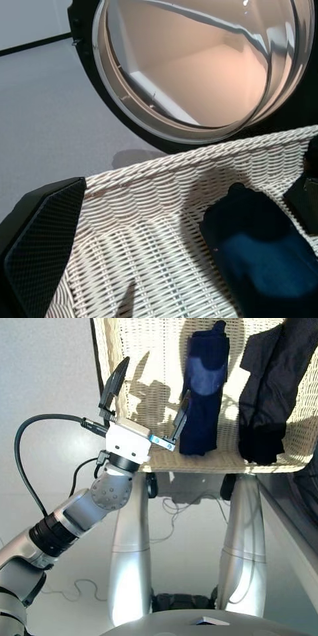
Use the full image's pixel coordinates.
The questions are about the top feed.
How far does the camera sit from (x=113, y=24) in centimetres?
36.6

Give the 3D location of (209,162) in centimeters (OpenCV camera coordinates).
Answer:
(6.0, 0.5, 30.2)

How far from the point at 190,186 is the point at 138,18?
0.231 metres

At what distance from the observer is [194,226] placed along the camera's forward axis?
0.287m

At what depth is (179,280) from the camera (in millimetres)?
244

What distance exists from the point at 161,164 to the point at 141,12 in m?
0.206

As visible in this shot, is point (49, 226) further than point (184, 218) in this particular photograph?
No

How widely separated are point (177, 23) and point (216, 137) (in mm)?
158

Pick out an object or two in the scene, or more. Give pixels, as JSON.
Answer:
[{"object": "round glass door", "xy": [202, 66]}]

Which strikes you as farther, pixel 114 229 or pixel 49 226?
pixel 114 229

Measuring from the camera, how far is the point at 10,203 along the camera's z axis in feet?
2.389

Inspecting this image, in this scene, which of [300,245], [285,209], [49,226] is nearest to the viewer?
[49,226]

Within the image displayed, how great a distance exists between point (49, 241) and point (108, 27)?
1.177 feet

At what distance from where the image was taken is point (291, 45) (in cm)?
28.3

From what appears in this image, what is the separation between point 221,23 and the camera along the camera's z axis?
0.297 meters

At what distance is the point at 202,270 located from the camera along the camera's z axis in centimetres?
25.0

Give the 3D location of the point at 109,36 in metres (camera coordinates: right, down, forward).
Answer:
(-0.072, -0.178, 0.380)

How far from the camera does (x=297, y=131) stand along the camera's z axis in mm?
328
